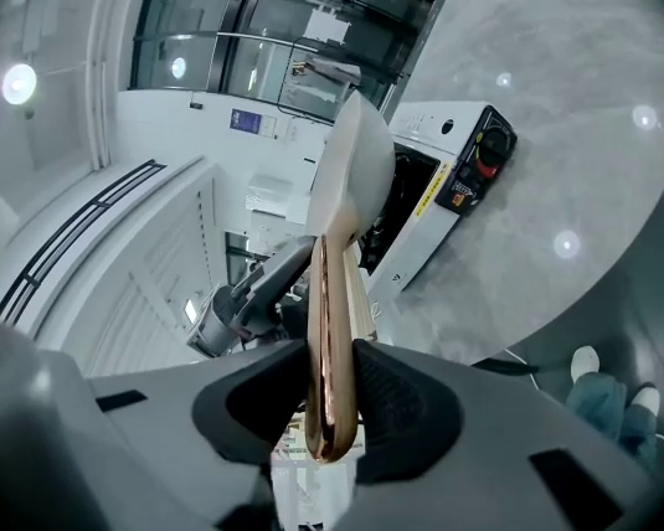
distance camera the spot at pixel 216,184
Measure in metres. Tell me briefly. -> The spot at pixel 216,184 sits 2.329 m from the camera.
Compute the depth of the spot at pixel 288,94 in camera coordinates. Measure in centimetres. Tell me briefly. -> The spot at pixel 288,94 is at a depth of 167.7 cm.
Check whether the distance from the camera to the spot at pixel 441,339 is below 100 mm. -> No
